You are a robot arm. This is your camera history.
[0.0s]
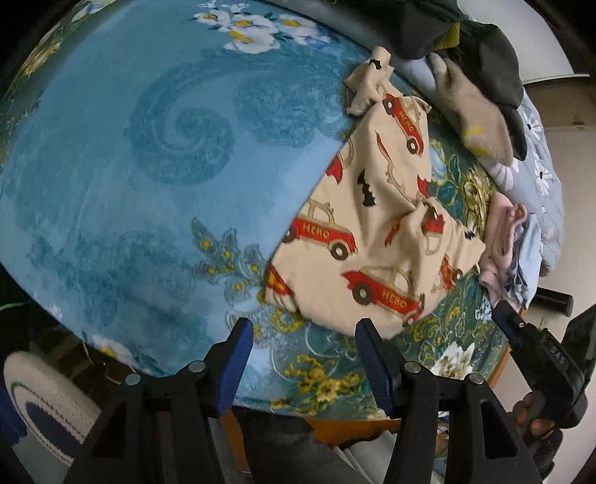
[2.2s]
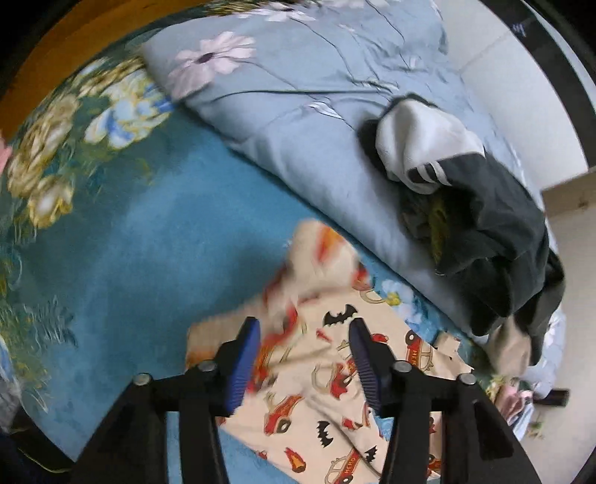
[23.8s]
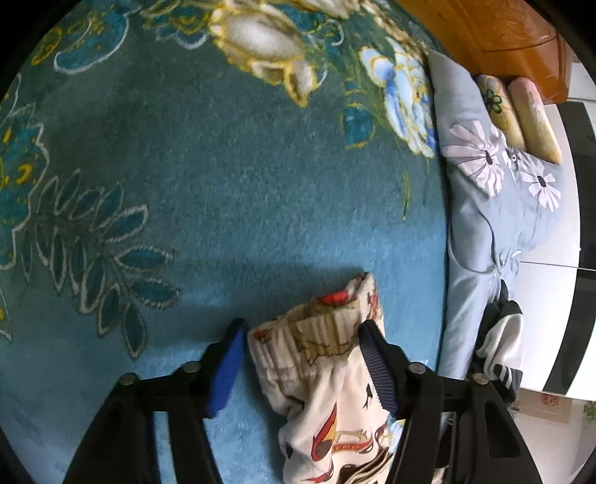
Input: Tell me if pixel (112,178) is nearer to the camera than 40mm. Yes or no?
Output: no
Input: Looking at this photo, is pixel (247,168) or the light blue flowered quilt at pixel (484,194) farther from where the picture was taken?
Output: the light blue flowered quilt at pixel (484,194)
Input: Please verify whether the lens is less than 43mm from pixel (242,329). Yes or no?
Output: no
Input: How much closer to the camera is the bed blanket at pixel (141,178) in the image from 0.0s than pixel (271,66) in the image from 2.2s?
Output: 80mm
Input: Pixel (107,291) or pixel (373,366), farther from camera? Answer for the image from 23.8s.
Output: pixel (373,366)
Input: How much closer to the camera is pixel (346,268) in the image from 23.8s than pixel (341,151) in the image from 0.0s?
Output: 99mm
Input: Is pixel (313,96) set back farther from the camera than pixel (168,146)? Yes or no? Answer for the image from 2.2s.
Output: yes
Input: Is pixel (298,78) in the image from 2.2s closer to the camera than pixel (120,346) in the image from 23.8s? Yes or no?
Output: no
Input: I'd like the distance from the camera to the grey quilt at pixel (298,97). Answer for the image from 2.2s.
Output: 276mm
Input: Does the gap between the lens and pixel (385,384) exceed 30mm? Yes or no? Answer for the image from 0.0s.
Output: yes
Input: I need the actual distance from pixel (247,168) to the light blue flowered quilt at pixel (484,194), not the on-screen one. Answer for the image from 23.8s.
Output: 300mm
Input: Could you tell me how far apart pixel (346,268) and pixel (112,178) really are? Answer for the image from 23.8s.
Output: 147mm
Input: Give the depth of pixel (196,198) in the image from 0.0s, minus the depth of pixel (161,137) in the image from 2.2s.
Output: -31mm
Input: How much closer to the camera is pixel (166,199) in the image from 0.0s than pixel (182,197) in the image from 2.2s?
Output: 44mm
